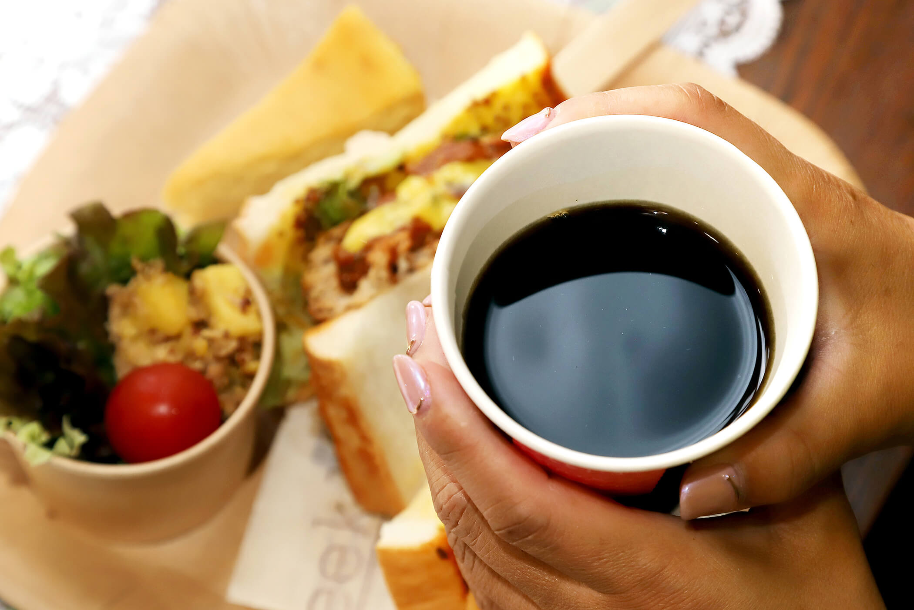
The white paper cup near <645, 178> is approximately 70 mm in width.
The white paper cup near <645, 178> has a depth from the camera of 186 mm.
